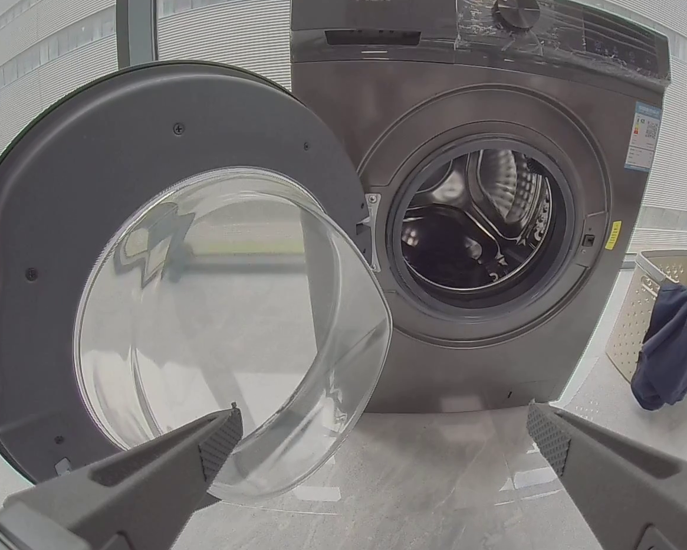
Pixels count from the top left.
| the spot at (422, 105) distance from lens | 36.3 centimetres |
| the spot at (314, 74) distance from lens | 35.6 centimetres |
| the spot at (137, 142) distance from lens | 16.5 centimetres |
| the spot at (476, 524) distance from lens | 45.8 centimetres |
